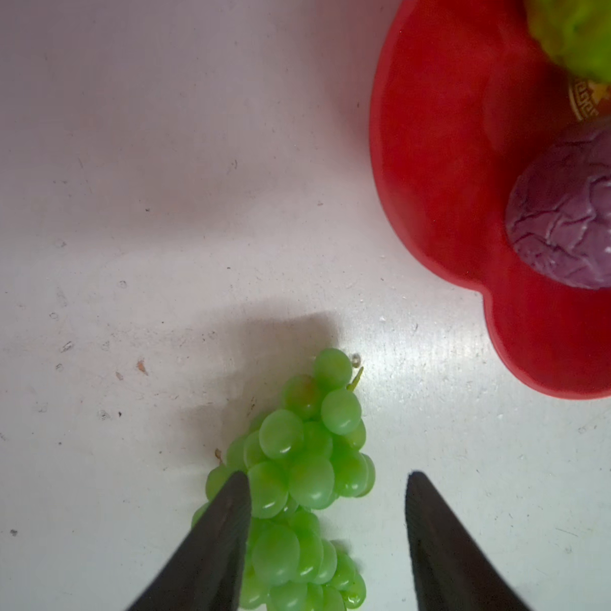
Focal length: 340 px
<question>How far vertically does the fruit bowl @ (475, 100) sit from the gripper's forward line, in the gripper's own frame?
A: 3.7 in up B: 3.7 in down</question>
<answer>A</answer>
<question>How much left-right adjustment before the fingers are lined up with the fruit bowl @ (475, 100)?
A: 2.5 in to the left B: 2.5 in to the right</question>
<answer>B</answer>
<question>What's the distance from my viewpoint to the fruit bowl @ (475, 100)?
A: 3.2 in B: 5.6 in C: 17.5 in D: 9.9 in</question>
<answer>B</answer>
